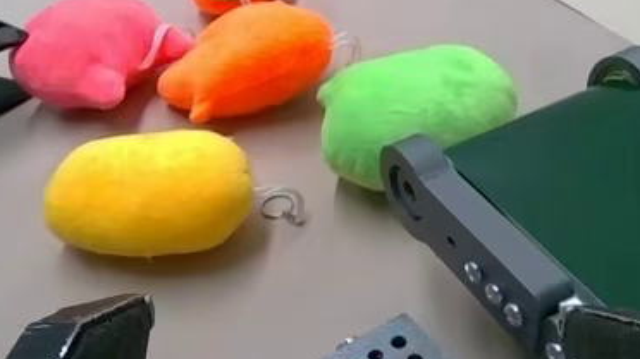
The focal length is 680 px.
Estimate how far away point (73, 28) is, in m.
0.41
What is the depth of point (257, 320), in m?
0.29
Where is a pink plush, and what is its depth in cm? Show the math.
Location: (92, 47)
Edges: (31, 94), (149, 5)
Apparent size = √((149 − 31)² + (94 − 5)²) = 148 px
Physical size ≈ 9.2 cm
Depth = focal length × physical size ÷ apparent size = 680 × 9.2 ÷ 148 = 42.3 cm
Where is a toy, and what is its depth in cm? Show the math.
Location: (444, 93)
Edges: (324, 150), (490, 60)
Apparent size = √((490 − 324)² + (150 − 60)²) = 189 px
Physical size ≈ 9.1 cm
Depth = focal length × physical size ÷ apparent size = 680 × 9.1 ÷ 189 = 32.7 cm
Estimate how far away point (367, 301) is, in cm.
29.0
